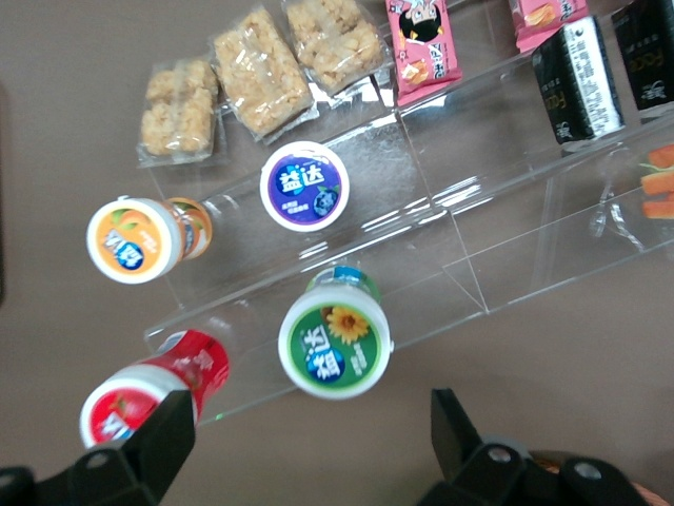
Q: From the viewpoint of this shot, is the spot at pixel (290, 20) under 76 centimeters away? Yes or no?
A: Yes
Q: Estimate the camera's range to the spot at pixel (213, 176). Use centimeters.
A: It's roughly 41.9 centimeters from the lens.
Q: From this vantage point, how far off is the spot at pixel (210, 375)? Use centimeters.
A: I'd say 25.8 centimeters.
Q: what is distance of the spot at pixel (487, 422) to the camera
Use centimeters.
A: Around 44.4 centimeters.
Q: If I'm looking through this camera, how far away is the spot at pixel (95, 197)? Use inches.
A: About 16.9 inches from the camera.
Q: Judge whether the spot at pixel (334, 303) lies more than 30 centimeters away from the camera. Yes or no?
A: No
